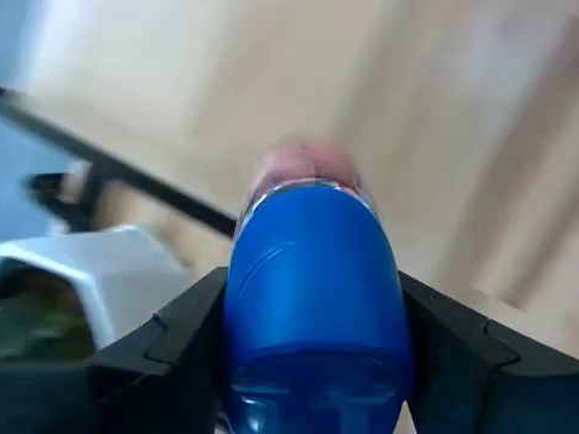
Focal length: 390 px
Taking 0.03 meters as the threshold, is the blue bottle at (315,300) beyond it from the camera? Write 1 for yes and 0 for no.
1
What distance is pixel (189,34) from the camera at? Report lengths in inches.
14.4 inches
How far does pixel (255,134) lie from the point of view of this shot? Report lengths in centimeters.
36.6 centimeters
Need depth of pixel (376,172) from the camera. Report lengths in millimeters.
350 millimeters
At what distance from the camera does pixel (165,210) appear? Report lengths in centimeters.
39.2 centimeters
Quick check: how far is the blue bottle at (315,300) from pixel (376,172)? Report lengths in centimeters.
29.2 centimeters
